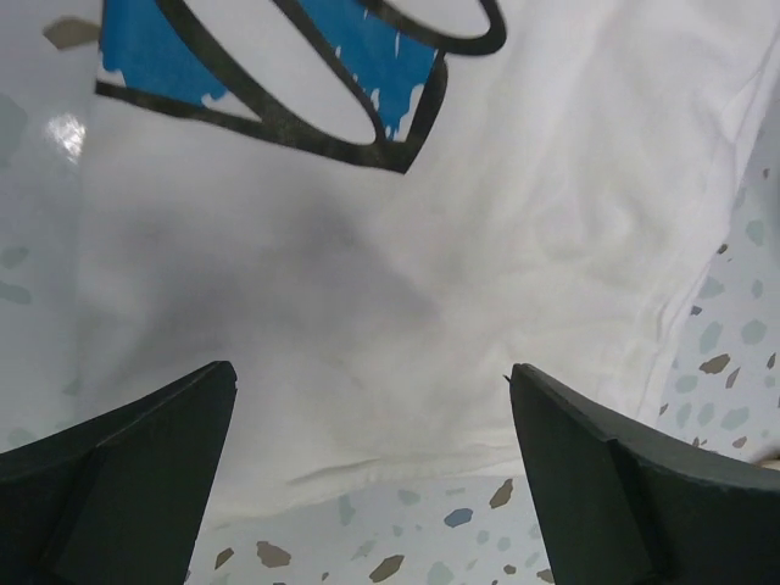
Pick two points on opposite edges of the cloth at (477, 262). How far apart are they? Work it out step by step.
Actual size ≈ 27.1 cm
Endpoints: (79, 262), (708, 262)
Size in pixels = 708 − 79 = 629 px
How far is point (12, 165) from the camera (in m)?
0.142
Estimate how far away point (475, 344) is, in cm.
21.1
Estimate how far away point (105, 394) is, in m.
0.173
